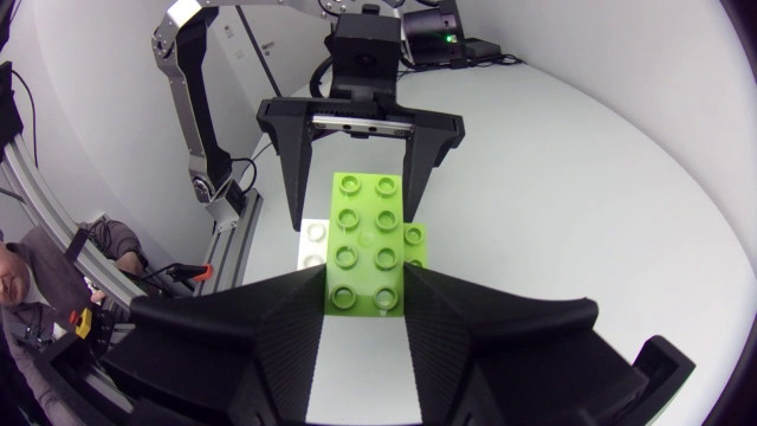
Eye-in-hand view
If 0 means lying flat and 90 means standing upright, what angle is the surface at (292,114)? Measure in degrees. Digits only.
30

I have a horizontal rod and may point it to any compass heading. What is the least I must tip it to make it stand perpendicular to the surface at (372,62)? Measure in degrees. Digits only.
31

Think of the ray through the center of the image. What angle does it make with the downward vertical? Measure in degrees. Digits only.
48

